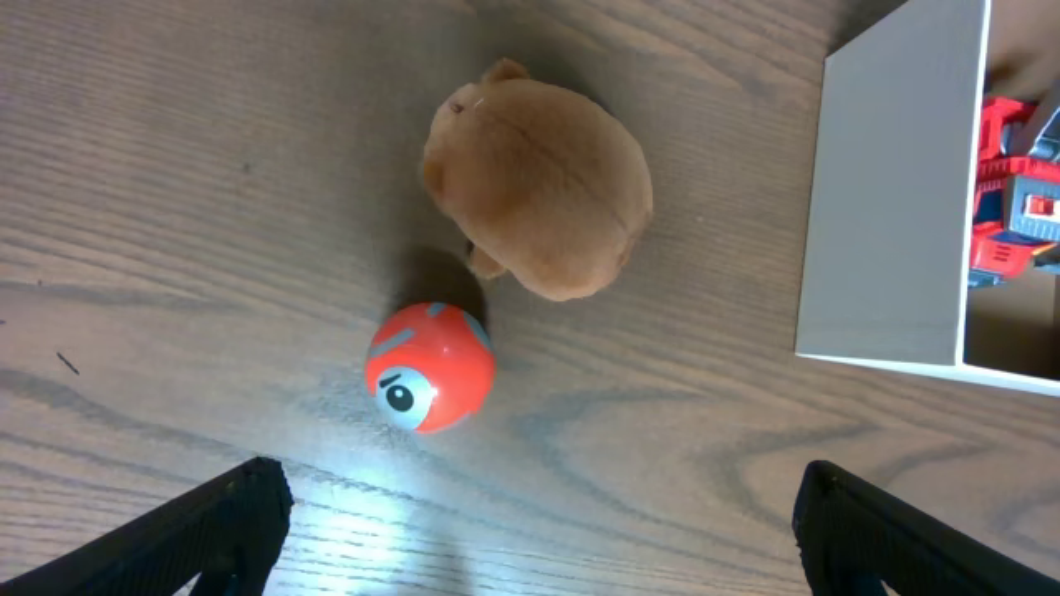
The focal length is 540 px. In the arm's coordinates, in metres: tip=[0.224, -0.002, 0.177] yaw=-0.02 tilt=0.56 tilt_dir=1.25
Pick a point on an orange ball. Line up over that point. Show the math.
Orange ball: pixel (433, 366)
Going straight down, the gripper lands at: (470, 400)
Offset right in the picture ≈ -0.016 m
Offset up in the picture ≈ 0.015 m
Picture right, in the arm's axes = (cos(yaw), sin(yaw)) = (cos(-0.02), sin(-0.02)) = (1.000, -0.020)
Picture up, in the arm's axes = (-sin(yaw), cos(yaw)) = (0.020, 1.000)
Move = offset right × picture right + offset up × picture up = -0.016 × (1.000, -0.020) + 0.015 × (0.020, 1.000) = (-0.016, 0.015) m
Goal = tip + move = (0.224, -0.002) + (-0.016, 0.015) = (0.208, 0.013) m
Distance to move = √((-0.016)² + 0.015²) = 0.022 m
Lined up already (within 0.02 m)? 0.022 ≥ 0.02, so no
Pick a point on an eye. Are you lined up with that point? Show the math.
Eye: pixel (406, 391)
Going straight down, the gripper lands at: (470, 400)
Offset right in the picture ≈ -0.027 m
Offset up in the picture ≈ 0.004 m
Picture right, in the arm's axes = (cos(yaw), sin(yaw)) = (cos(-0.02), sin(-0.02)) = (1.000, -0.020)
Picture up, in the arm's axes = (-sin(yaw), cos(yaw)) = (0.020, 1.000)
Move = offset right × picture right + offset up × picture up = -0.027 × (1.000, -0.020) + 0.004 × (0.020, 1.000) = (-0.027, 0.005) m
Goal = tip + move = (0.224, -0.002) + (-0.027, 0.005) = (0.197, 0.003) m
Distance to move = √((-0.027)² + 0.005²) = 0.027 m
Lined up (within 0.02 m)? 0.027 ≥ 0.02, so no
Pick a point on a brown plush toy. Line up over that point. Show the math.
Brown plush toy: pixel (535, 168)
Going straight down, the gripper lands at: (470, 400)
Offset right in the picture ≈ 0.021 m
Offset up in the picture ≈ 0.094 m
Picture right, in the arm's axes = (cos(yaw), sin(yaw)) = (cos(-0.02), sin(-0.02)) = (1.000, -0.020)
Picture up, in the arm's axes = (-sin(yaw), cos(yaw)) = (0.020, 1.000)
Move = offset right × picture right + offset up × picture up = 0.021 × (1.000, -0.020) + 0.094 × (0.020, 1.000) = (0.023, 0.094) m
Goal = tip + move = (0.224, -0.002) + (0.023, 0.094) = (0.247, 0.092) m
Distance to move = √(0.023² + 0.094²) = 0.097 m
Lined up already (within 0.02 m)? 0.097 ≥ 0.02, so no
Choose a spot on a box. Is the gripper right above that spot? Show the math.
Box: pixel (891, 317)
Going straight down, the gripper lands at: (470, 400)
Offset right in the picture ≈ 0.190 m
Offset up in the picture ≈ 0.039 m
Picture right, in the arm's axes = (cos(yaw), sin(yaw)) = (cos(-0.02), sin(-0.02)) = (1.000, -0.020)
Picture up, in the arm's axes = (-sin(yaw), cos(yaw)) = (0.020, 1.000)
Move = offset right × picture right + offset up × picture up = 0.190 × (1.000, -0.020) + 0.039 × (0.020, 1.000) = (0.191, 0.035) m
Goal = tip + move = (0.224, -0.002) + (0.191, 0.035) = (0.415, 0.033) m
Distance to move = √(0.191² + 0.035²) = 0.194 m
Lined up (within 0.02 m)? 0.194 ≥ 0.02, so no
